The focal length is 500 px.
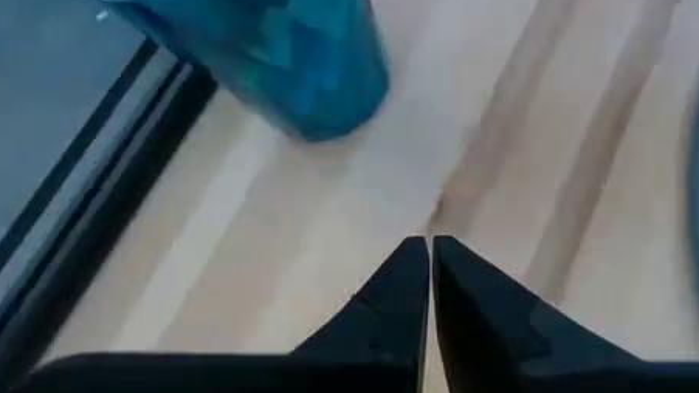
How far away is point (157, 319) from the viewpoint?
23.7 cm

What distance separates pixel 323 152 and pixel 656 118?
0.466 feet

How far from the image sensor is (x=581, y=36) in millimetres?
210

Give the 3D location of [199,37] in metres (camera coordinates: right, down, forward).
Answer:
(-0.047, -0.050, 0.159)

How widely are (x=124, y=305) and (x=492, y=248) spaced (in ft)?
0.56

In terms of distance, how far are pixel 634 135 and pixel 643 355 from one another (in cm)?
8.2

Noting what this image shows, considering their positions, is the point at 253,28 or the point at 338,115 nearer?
the point at 253,28

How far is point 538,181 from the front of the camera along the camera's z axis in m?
0.20

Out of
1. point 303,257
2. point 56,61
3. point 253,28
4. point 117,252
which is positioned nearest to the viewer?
point 253,28

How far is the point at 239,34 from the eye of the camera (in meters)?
0.16

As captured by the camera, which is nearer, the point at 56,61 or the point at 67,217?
the point at 67,217

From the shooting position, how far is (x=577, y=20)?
8.40 inches

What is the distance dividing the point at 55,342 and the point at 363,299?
0.23m

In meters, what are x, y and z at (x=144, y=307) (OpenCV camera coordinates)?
(-0.094, 0.051, 0.242)

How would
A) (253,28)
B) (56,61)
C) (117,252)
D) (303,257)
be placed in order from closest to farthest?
1. (253,28)
2. (303,257)
3. (117,252)
4. (56,61)

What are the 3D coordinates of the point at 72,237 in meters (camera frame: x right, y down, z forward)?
(-0.134, 0.020, 0.252)

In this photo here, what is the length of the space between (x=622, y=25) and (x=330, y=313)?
0.17 m

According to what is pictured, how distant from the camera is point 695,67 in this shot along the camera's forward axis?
188 millimetres

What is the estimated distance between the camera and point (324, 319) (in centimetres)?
20.7

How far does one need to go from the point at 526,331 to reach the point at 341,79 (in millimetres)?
159

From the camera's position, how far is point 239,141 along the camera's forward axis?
10.14 inches

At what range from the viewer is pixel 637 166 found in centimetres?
18.3

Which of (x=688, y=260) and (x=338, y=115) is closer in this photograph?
(x=688, y=260)
